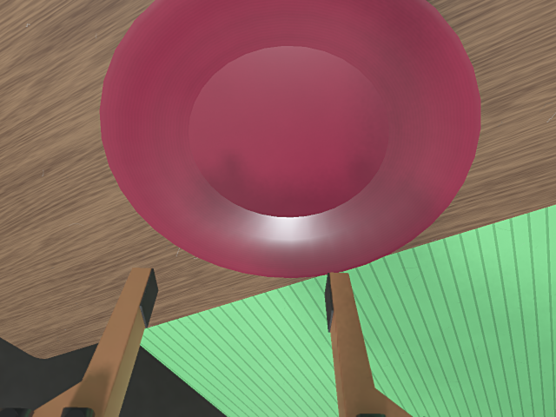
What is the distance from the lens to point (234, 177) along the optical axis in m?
0.26

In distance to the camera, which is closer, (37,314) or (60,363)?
(37,314)

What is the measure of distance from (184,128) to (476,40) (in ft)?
0.52

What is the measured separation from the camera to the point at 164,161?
9.77 inches

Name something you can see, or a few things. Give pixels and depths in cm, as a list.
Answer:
- plate (290, 128): 23.8 cm

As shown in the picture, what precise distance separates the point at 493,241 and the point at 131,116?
0.25 m

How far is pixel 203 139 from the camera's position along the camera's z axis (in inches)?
9.63

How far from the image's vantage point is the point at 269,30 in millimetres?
199

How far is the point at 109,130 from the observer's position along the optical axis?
0.22 metres

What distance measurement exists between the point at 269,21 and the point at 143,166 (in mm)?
109

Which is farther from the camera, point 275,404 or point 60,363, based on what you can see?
point 60,363

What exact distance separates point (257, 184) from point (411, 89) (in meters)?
0.10

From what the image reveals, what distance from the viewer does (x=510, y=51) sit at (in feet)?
0.69

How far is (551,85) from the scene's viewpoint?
222 millimetres

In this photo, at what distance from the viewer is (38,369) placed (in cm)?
61.8

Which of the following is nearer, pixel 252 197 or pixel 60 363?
pixel 252 197

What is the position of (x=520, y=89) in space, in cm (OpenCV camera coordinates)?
(12.8, -6.3, 22.4)

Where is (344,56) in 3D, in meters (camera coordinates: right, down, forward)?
(0.033, -0.075, 0.210)
